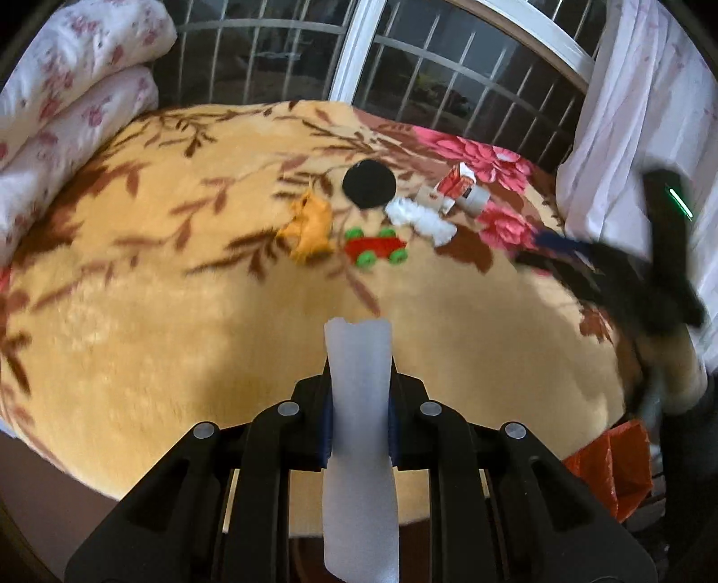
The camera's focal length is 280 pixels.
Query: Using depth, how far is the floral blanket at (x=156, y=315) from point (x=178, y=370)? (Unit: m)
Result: ~0.049 metres
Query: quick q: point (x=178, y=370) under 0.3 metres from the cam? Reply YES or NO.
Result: YES
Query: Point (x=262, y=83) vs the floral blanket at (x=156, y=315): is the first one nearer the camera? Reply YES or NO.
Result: NO
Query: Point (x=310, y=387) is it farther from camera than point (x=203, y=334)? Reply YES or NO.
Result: NO
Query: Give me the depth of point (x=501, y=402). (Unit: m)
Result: ~0.185 metres
